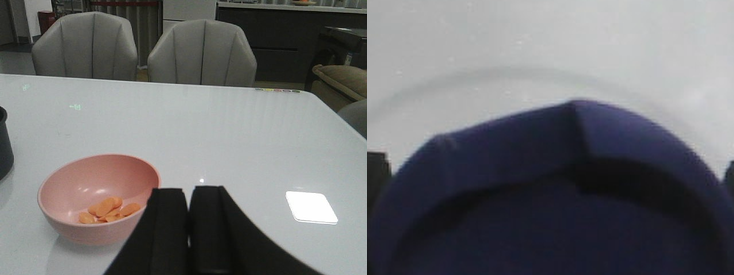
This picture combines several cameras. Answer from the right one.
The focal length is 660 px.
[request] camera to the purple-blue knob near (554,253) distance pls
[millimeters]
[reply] 93 mm.
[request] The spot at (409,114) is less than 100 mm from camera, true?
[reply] No.
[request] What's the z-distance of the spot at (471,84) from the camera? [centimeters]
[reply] 22.8 cm from the camera.
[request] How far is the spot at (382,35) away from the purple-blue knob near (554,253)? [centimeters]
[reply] 15.3 cm
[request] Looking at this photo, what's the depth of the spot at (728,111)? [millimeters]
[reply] It's 234 mm away.
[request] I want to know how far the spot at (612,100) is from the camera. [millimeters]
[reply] The spot at (612,100) sits about 232 mm away.
